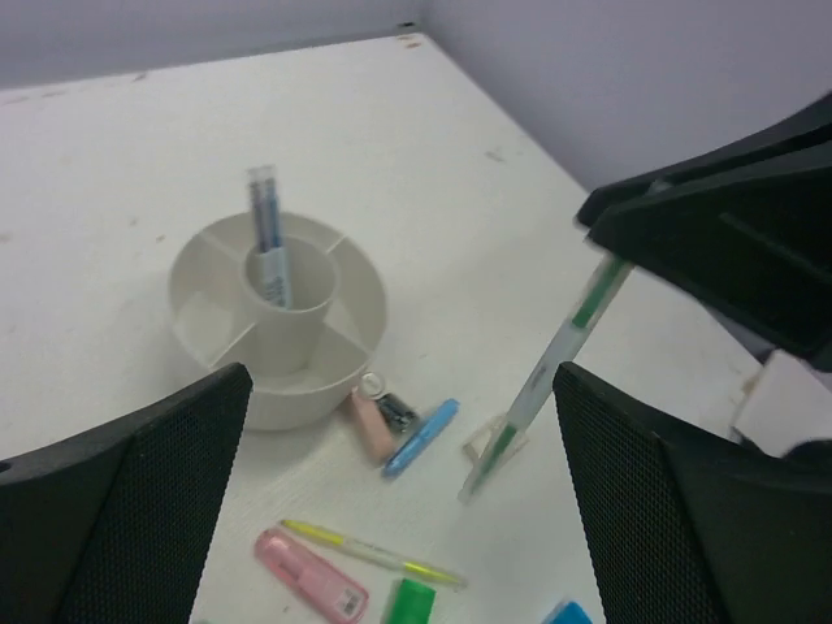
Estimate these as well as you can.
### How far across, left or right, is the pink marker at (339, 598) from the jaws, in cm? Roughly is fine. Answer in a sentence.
The horizontal offset in the image from the tool tip to the pink marker at (339, 598) is 5 cm left.

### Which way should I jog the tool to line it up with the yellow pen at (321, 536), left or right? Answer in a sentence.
To center on the yellow pen at (321, 536), the arm must translate left.

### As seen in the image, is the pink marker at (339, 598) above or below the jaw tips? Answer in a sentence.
In the image, the pink marker at (339, 598) is below the jaw tips.

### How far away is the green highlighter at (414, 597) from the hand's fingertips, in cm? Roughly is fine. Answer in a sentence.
The distance from the fingertips to the green highlighter at (414, 597) is 26 cm.

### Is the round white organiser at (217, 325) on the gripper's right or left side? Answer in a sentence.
Horizontally, the round white organiser at (217, 325) is offset from the gripper to the left.

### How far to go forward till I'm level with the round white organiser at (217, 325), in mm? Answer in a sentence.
Measured along the approach axis, the fingertips are short of the round white organiser at (217, 325) by 133 mm.

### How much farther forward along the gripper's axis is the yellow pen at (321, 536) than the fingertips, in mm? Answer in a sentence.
Along the tool axis, the yellow pen at (321, 536) sits beyond the tool tip by 41 mm.

